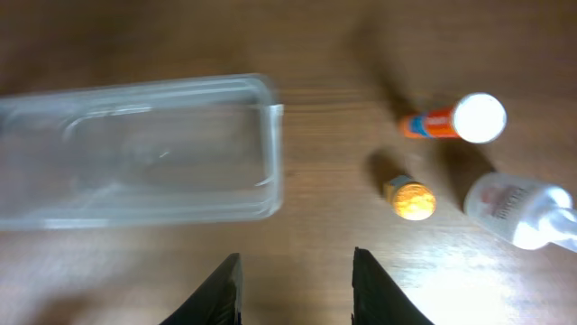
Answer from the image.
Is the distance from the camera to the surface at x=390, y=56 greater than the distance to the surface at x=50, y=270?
no
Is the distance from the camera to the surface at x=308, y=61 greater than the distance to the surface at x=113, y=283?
no
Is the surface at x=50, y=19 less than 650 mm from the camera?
yes
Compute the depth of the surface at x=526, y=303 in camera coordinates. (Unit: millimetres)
Close to 352 mm.
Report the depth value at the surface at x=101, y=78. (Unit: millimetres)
The depth is 385 mm.
